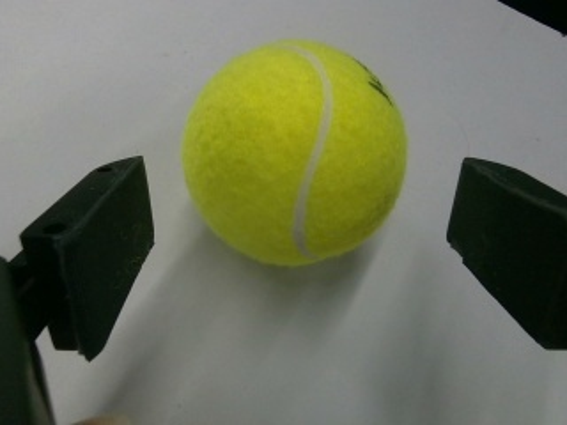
Question: Tell me if the tennis ball would slide into a 40 millimeters opening without touching the sides.
Answer: no

